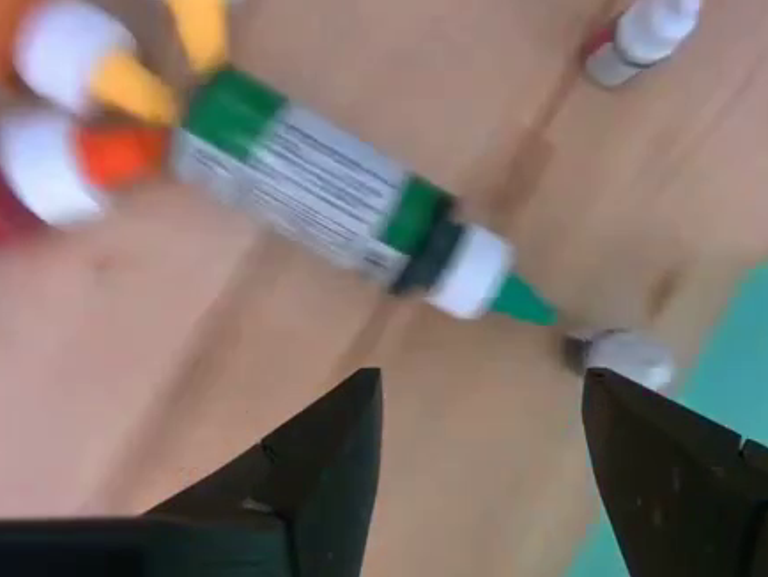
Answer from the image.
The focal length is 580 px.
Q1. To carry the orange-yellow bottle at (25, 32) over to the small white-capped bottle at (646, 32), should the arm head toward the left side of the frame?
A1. No.

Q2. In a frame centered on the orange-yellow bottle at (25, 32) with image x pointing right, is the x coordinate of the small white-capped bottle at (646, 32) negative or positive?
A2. Positive.

